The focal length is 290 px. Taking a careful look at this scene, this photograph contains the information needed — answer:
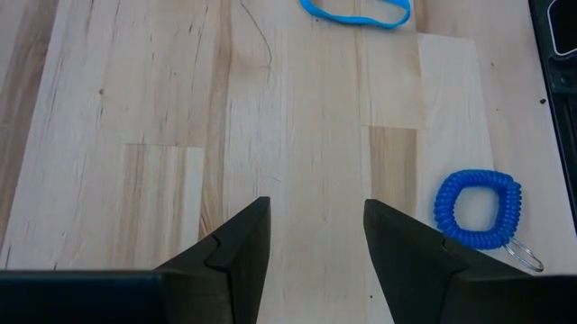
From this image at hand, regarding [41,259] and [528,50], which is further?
[528,50]

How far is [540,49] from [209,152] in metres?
0.24

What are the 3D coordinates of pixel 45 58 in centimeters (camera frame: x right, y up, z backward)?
(-13.3, 5.7, -15.7)

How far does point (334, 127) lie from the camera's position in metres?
0.17

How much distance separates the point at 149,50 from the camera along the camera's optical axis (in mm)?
167

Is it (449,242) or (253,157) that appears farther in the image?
(253,157)

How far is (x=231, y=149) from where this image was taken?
0.16 m

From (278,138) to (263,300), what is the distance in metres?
0.09

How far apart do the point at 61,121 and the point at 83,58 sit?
38 millimetres

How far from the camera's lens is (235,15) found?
180 mm

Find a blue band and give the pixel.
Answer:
(355,13)

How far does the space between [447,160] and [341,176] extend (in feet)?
0.23

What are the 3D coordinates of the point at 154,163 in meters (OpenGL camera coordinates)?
(-0.071, 0.000, -0.153)

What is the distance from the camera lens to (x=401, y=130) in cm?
17.9

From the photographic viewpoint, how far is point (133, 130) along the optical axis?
15.5 cm

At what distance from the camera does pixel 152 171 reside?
0.15m

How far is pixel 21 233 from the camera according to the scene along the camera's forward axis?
0.14 metres
